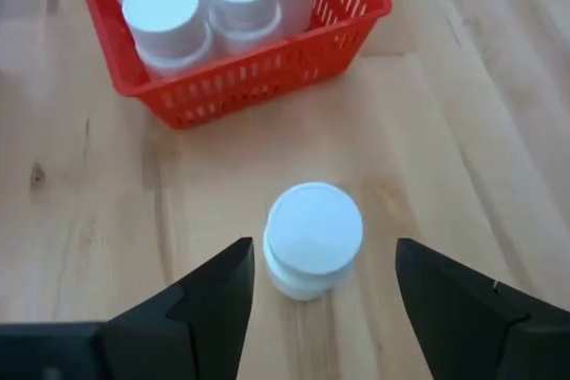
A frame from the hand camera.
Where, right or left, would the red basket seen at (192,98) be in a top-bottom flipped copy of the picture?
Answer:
Left
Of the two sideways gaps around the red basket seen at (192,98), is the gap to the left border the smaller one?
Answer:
Yes
